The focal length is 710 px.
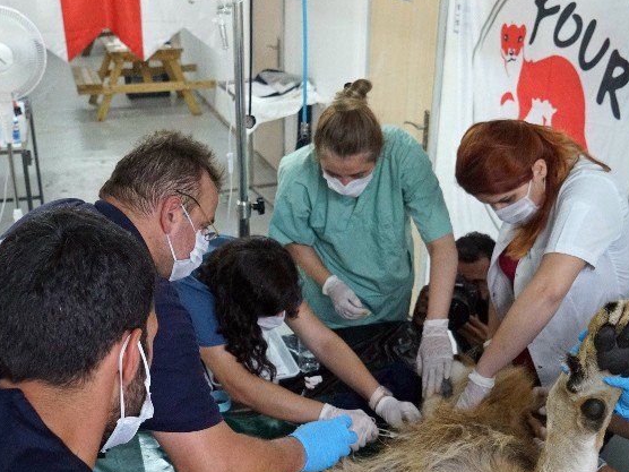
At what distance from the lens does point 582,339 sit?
5.05 ft

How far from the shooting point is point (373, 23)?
453 cm

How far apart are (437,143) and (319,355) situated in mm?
2084

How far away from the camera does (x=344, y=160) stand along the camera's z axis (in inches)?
87.2

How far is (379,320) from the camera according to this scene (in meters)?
2.54

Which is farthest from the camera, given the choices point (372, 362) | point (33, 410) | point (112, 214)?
point (372, 362)

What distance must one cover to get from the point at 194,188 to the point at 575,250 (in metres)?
0.97

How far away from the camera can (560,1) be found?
283 cm

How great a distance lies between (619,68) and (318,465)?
1.78 metres

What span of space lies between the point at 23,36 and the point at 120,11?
2.05 m

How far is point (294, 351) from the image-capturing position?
2.40m

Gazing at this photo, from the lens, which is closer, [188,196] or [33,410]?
[33,410]

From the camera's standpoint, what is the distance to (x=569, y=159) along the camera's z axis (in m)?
2.02

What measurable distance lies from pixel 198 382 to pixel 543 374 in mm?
1253

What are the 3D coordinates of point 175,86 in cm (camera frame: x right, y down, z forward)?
(-165, -176, 843)

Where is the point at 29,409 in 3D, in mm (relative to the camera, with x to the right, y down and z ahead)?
(-365, 222, 874)

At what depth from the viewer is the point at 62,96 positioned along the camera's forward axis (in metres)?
9.86

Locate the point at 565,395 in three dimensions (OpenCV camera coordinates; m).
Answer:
(0.51, 0.33, 1.45)

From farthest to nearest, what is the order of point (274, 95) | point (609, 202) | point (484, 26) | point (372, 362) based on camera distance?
1. point (274, 95)
2. point (484, 26)
3. point (372, 362)
4. point (609, 202)

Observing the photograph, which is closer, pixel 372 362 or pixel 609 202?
pixel 609 202

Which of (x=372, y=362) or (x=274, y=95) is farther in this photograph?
(x=274, y=95)

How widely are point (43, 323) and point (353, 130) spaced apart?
146 cm

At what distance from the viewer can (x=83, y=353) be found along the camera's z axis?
2.92 feet
